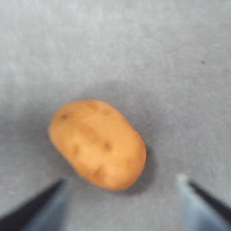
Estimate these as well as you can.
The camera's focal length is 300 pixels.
Camera distance of the point at [228, 151]?
279 mm
Guess how far the potato at [98, 144] is from the lens.
227 mm
How far is the grey table at [229, 68] from where the picture was taken?
316 mm
Could you check if the point at [72, 33] is closer to the camera than 800 mm?
yes
distance camera the point at [58, 98]
300 mm
Find the distance between the point at [165, 55] and the camera.
322 mm
From where this photo was taken, how far away is the point at [141, 208]?
259 mm
